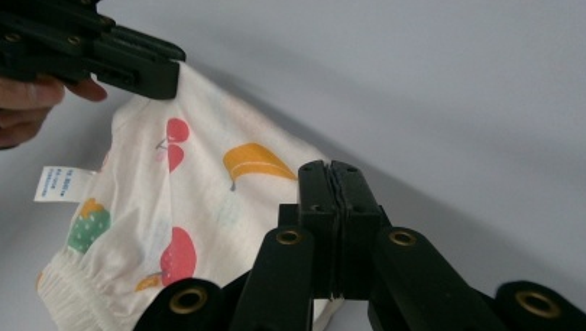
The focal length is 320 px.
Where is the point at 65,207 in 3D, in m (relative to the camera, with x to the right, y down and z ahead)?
(-0.161, 0.030, 0.223)

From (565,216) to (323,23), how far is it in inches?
7.45

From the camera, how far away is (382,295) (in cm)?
6.7

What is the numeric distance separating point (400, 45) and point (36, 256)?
0.273 meters

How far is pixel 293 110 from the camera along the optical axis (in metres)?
0.199

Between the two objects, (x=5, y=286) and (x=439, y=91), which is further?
(x=5, y=286)

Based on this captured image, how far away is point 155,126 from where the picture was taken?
0.183 meters

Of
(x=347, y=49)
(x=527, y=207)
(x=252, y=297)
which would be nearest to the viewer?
(x=252, y=297)

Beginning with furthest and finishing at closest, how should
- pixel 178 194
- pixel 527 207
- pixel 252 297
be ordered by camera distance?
1. pixel 178 194
2. pixel 527 207
3. pixel 252 297

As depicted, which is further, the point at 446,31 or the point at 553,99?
the point at 446,31

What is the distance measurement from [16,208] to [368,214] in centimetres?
28.7

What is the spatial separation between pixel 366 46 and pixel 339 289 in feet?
0.570

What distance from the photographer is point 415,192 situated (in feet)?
0.480

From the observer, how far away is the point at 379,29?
211 mm

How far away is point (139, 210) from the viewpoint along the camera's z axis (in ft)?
0.578

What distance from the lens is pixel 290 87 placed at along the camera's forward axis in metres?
0.211

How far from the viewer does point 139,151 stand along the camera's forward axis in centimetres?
18.4

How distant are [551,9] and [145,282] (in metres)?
0.262

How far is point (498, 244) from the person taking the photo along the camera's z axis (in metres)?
0.125

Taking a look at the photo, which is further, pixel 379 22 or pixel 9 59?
pixel 379 22

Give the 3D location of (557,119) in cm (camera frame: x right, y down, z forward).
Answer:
(12.2, -2.1, 14.3)

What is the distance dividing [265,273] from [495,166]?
0.129 meters

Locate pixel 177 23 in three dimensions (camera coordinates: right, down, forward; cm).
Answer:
(-11.6, -14.2, 31.3)
